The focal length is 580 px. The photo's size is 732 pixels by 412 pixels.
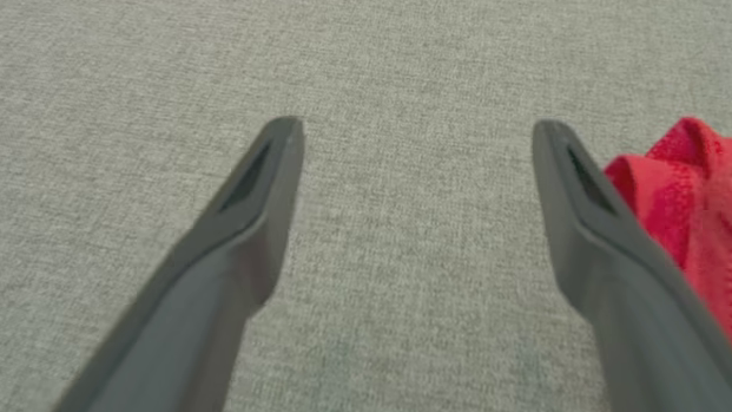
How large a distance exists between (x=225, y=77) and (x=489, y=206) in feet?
0.35

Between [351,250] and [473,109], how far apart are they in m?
0.07

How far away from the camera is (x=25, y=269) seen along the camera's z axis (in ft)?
0.56

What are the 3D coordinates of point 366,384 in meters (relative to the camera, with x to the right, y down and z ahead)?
(0.000, 0.043, 0.150)

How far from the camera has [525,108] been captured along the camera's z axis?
0.20m

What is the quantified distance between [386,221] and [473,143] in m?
0.04

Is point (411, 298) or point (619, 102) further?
point (619, 102)

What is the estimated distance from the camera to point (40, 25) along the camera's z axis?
232 millimetres

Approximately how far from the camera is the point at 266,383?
15.1 centimetres

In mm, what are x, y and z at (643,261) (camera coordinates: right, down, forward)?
(36, 7, 75)

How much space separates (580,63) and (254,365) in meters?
0.15

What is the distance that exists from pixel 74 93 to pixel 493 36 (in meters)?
0.16

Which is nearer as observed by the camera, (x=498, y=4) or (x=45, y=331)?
(x=45, y=331)

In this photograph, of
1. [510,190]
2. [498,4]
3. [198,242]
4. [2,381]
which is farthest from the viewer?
[498,4]

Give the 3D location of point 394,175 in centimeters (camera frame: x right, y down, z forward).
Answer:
(0.9, -1.0, 18.3)

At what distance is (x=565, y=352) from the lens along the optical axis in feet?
0.50

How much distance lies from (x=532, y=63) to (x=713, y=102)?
6.7cm

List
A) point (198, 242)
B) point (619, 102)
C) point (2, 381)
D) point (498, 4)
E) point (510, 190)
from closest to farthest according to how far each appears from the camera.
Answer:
1. point (198, 242)
2. point (2, 381)
3. point (510, 190)
4. point (619, 102)
5. point (498, 4)

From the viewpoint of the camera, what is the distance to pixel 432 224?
17.3 centimetres

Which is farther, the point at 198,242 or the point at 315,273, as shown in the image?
the point at 315,273

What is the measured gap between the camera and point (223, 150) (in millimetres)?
191

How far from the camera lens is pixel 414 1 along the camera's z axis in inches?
9.31

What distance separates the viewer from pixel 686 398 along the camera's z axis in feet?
0.21
